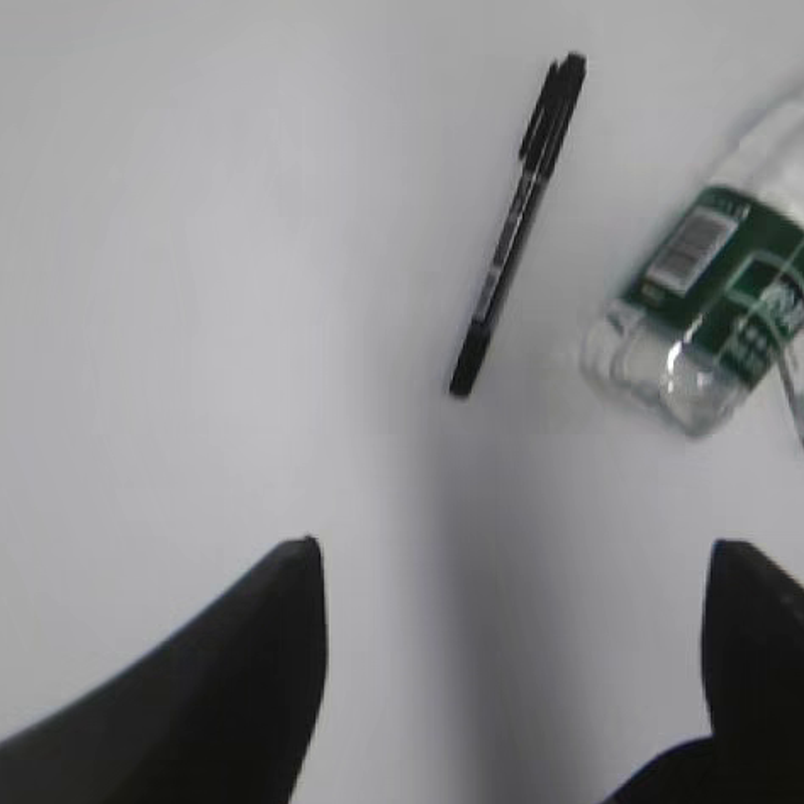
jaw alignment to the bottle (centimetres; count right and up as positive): +9.4, +2.8
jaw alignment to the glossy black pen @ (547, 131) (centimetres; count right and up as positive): +1.5, +4.8
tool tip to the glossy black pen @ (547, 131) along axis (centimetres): 21.8
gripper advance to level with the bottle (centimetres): 17.4
